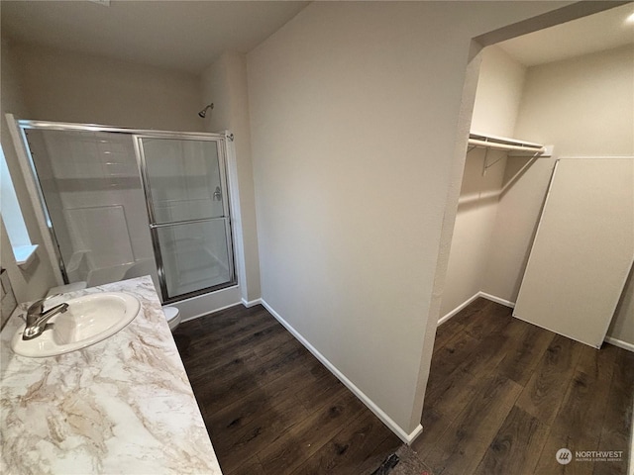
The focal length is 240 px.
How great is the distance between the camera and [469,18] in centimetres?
84

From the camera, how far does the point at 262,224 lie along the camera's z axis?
8.05ft

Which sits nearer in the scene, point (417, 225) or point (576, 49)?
point (417, 225)

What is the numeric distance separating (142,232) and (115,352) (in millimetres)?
2102

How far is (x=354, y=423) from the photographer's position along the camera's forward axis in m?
1.48

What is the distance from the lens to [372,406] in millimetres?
1541

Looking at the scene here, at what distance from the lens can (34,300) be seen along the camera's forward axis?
1282 millimetres

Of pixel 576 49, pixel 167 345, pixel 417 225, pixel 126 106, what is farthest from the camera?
pixel 126 106

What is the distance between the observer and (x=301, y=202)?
1846 millimetres

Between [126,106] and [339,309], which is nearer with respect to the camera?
[339,309]

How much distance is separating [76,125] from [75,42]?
0.81 metres

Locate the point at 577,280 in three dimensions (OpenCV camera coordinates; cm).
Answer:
(229, 38, 212)

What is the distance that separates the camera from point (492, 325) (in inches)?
93.4

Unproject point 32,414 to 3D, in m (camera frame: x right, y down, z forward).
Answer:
(-0.80, 0.50, 0.68)

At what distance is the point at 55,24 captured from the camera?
5.25 feet

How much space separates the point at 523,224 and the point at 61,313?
3608mm

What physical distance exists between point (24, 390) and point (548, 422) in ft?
8.26

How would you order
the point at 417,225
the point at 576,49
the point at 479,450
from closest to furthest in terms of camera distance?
the point at 417,225, the point at 479,450, the point at 576,49

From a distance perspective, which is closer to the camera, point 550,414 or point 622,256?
point 550,414

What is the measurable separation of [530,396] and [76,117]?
4.25 m

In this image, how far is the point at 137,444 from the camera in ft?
1.94

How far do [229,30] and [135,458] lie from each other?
2318 mm

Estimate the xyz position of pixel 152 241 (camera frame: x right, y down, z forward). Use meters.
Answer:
(-1.61, 0.04, 2.35)
